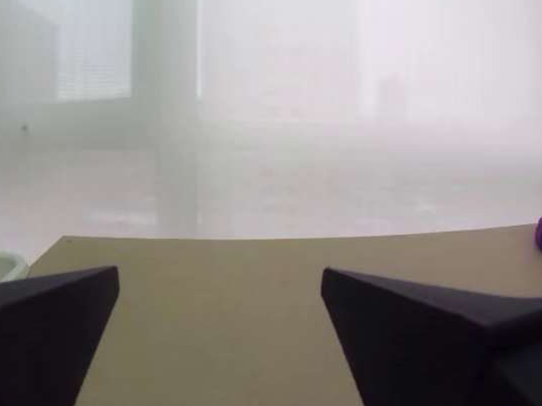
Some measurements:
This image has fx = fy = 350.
Is pixel (176, 20) nearer to the camera than pixel (305, 200), or the other way round?
pixel (176, 20)
the depth at pixel (363, 100) (meters)?
0.681m
Estimate the distance from the camera to pixel (362, 55). Report lengths in meters.
0.655m
